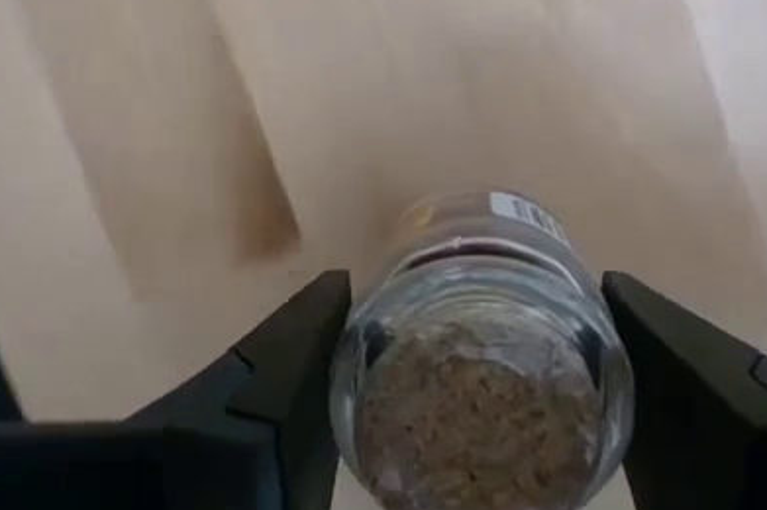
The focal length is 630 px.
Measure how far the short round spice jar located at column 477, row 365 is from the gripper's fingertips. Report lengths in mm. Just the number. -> 38
